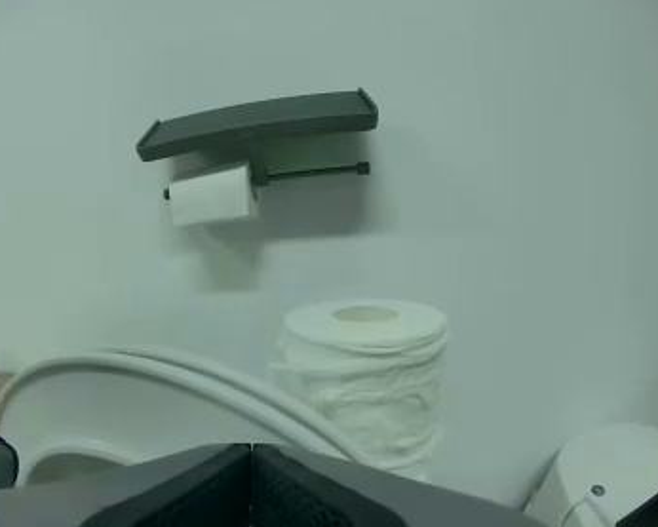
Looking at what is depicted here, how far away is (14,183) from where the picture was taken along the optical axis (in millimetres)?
354

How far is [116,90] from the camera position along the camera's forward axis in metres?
0.358

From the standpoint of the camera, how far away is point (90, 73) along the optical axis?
350 mm

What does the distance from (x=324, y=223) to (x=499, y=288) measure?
0.274 metres

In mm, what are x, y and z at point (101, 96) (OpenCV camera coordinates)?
(-353, -298, 356)

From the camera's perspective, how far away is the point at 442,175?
40.3cm

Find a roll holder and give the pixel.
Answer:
(261,139)

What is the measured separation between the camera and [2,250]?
1.190 feet

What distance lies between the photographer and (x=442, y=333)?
0.532 ft

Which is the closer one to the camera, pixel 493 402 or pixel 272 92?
pixel 272 92

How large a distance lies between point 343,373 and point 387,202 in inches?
12.00

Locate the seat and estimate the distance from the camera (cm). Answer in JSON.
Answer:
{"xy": [153, 381], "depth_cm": 11.8}

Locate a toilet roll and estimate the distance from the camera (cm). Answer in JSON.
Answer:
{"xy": [366, 368], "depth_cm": 14.2}

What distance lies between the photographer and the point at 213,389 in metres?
0.121

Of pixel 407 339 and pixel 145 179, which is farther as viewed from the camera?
pixel 145 179

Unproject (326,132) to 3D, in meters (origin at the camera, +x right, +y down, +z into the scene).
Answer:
(0.001, -0.145, 0.315)

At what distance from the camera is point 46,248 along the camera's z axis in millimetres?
372

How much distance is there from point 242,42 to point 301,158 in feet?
0.659

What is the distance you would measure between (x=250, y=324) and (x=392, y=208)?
0.858 ft
